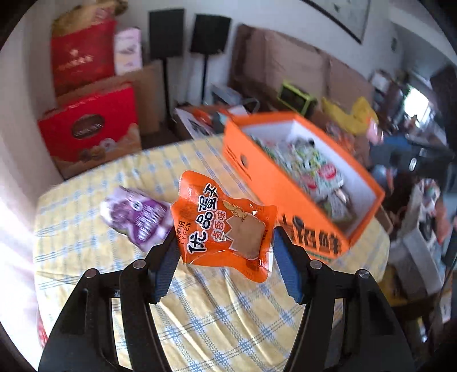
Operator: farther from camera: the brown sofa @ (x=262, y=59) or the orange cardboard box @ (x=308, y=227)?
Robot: The brown sofa.
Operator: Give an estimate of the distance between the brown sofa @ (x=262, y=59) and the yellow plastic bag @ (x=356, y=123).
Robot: 693 mm.
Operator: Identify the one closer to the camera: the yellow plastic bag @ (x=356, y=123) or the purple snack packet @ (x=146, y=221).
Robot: The purple snack packet.
